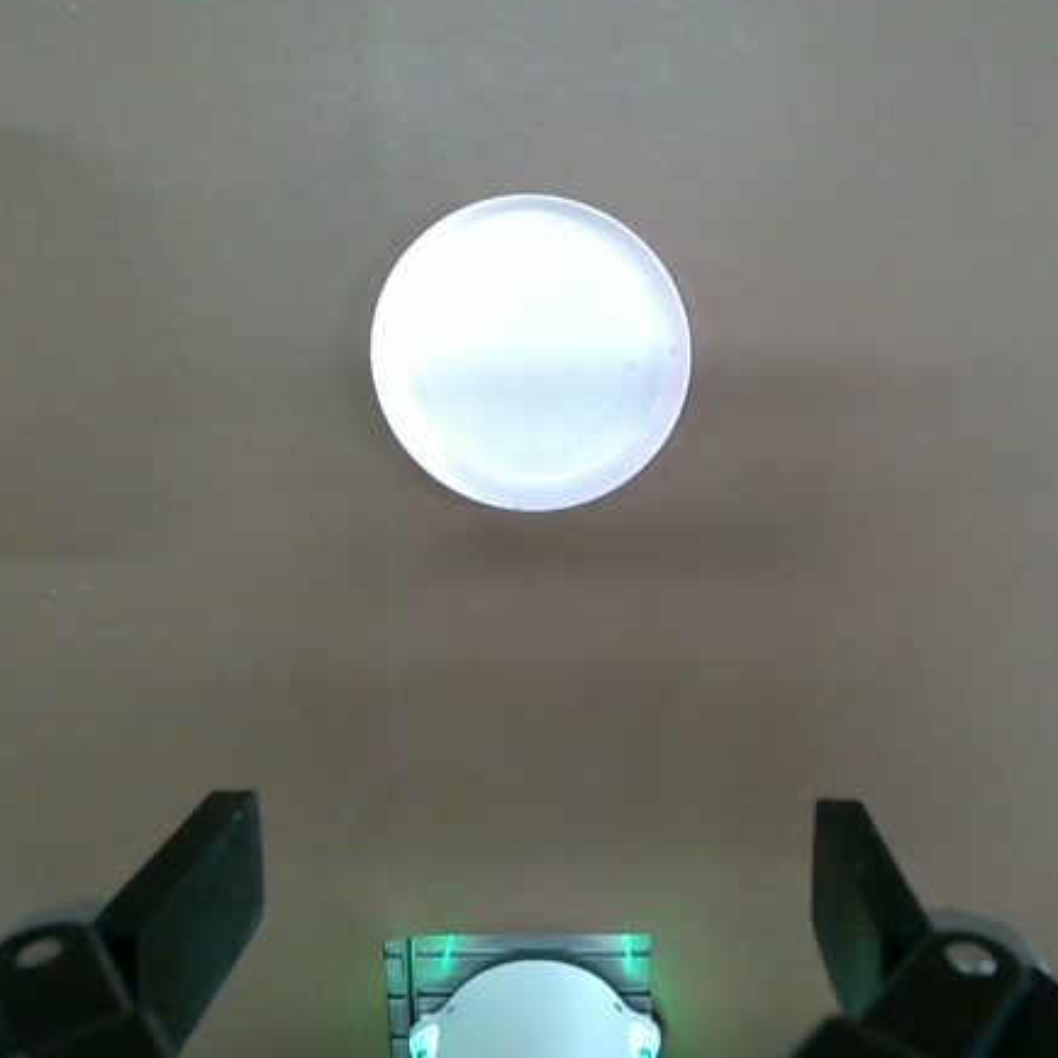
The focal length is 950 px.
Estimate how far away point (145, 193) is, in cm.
53.1
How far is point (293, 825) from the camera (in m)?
0.656
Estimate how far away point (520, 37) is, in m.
0.513
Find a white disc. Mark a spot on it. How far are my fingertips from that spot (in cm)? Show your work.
Where the fingertips would meet: pixel (546, 821), depth ≈ 16.4 cm
White disc: pixel (530, 344), depth ≈ 56.0 cm
Ahead = object depth - fingertip depth = 56.0 - 16.4 = 39.6 cm
Right of the fingertips ≈ -3.5 cm
Down from the fingertips ≈ -13.8 cm
Distance = √(ahead² + right² + down²) = √(39.6² + (-3.5)² + (-13.8)²) = 42.1 cm
